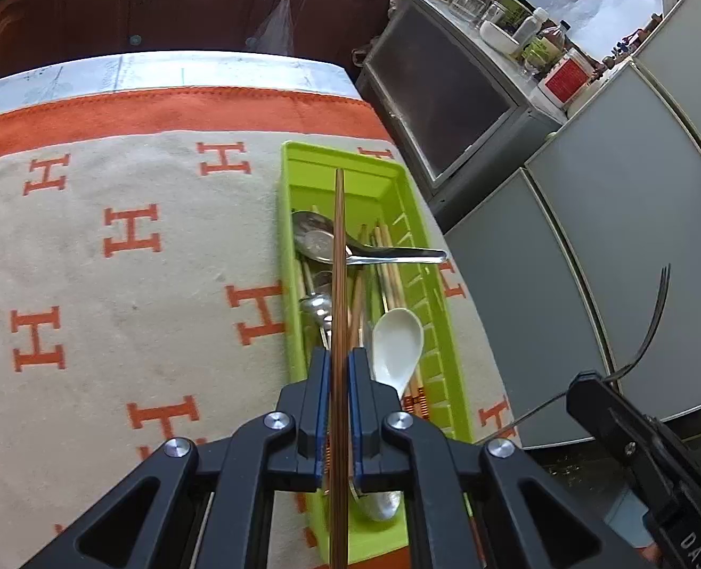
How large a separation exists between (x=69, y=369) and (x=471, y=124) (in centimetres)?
77.4

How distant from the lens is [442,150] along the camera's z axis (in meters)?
0.711

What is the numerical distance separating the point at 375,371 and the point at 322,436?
15.8 cm

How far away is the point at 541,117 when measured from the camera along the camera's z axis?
50.6 centimetres

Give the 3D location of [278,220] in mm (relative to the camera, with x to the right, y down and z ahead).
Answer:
(-59, -52, 260)

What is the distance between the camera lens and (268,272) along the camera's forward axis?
23.9 cm

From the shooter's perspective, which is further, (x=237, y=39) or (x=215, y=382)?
(x=237, y=39)

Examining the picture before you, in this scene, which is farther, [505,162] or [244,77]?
[505,162]

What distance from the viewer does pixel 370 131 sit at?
0.366 m

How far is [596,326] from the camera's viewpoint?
44.8 centimetres

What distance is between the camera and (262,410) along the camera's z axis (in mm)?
197

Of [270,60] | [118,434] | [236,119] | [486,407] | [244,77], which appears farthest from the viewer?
[270,60]

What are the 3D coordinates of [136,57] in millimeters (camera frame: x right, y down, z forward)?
(-273, -287, 273)

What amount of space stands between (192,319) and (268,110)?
0.240 m

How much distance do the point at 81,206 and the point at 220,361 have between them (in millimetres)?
169

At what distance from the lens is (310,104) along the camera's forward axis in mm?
344

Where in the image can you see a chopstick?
(339, 274)

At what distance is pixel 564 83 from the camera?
1.748ft

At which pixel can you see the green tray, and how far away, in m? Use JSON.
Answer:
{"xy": [448, 338], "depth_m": 0.227}
